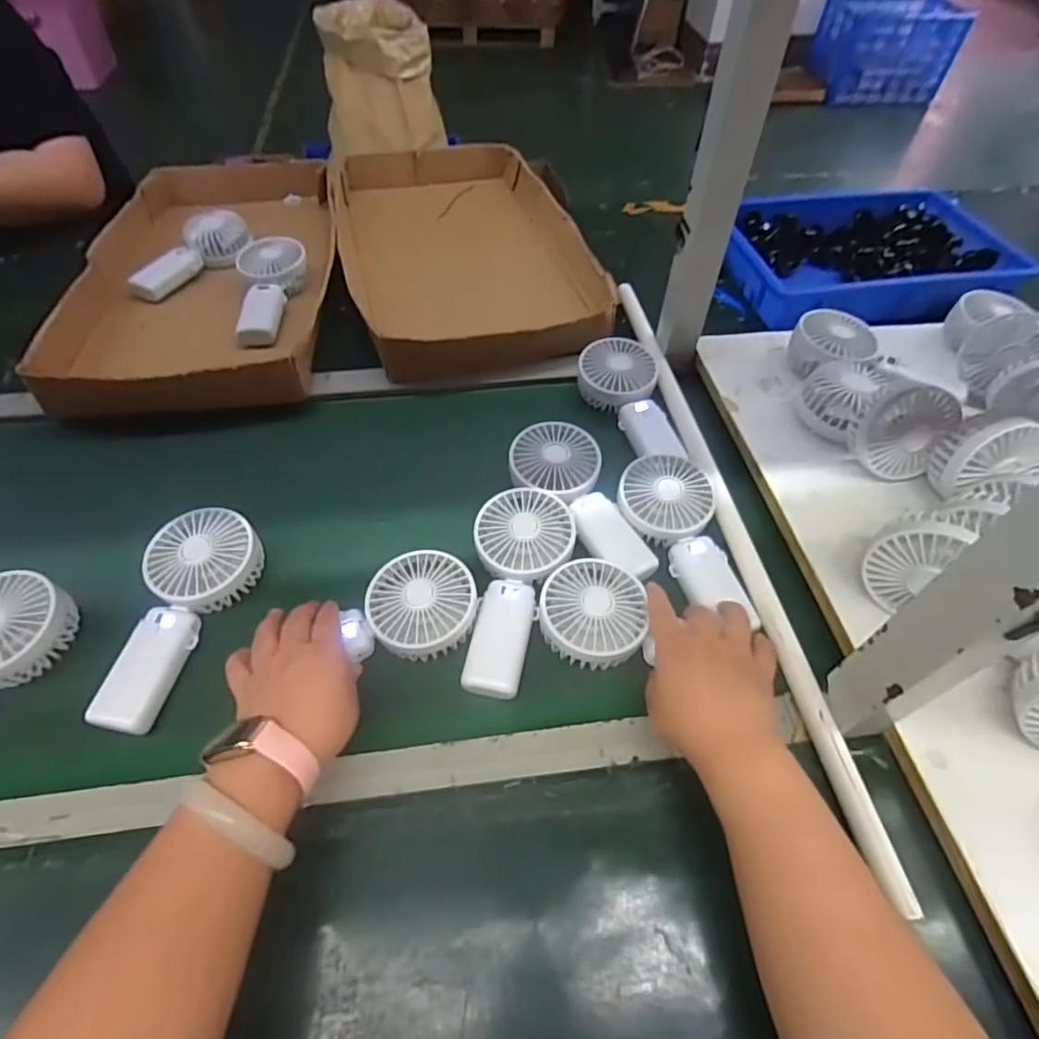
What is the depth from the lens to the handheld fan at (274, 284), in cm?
74.6
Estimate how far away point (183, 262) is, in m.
0.781
